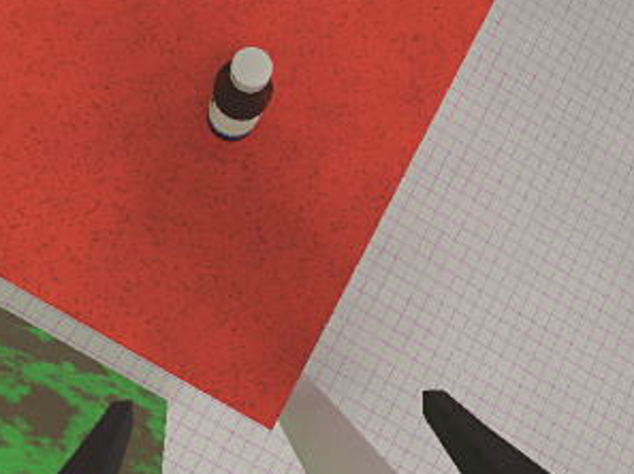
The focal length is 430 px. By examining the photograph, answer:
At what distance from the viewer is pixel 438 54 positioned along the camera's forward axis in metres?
0.506

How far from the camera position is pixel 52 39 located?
372 millimetres

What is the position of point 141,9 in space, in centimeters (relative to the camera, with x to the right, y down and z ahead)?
(-18.4, -23.8, 40.1)

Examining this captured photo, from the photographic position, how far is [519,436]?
1405 millimetres

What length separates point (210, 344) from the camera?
425 mm

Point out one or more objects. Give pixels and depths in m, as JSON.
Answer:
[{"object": "bottle", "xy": [240, 95], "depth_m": 0.317}]

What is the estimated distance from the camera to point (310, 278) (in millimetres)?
458

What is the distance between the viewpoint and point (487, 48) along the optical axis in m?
1.396

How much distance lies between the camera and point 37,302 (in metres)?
0.988

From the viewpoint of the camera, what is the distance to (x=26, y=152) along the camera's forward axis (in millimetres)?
366
